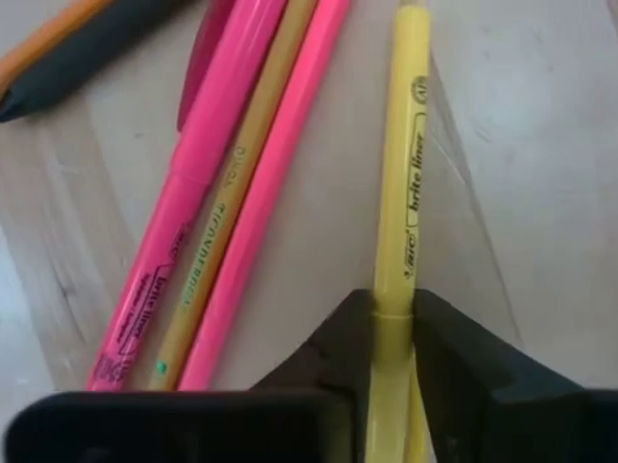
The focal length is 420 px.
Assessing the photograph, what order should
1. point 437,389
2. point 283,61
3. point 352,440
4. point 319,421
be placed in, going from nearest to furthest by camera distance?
point 319,421 → point 352,440 → point 437,389 → point 283,61

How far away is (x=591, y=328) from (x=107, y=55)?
13.8 centimetres

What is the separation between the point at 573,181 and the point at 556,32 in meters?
0.04

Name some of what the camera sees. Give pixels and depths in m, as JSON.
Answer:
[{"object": "yellow highlighter", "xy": [402, 169], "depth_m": 0.095}]

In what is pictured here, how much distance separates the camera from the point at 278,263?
10.7cm

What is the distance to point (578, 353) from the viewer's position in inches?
3.73

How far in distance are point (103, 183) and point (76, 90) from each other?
0.03 meters

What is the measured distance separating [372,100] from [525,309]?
0.06 m

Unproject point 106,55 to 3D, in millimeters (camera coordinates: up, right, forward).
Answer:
(44, -51, 110)

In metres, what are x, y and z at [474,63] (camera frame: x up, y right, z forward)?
(0.040, 0.039, 0.095)

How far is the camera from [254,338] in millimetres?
109

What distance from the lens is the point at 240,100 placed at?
0.10m

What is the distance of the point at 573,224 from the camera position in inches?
3.68

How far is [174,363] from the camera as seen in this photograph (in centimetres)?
10.9

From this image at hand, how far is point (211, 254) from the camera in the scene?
10.5 cm

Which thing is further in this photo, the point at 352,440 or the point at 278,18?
the point at 278,18

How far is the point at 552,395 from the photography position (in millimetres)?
54

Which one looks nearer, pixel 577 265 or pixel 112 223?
pixel 577 265
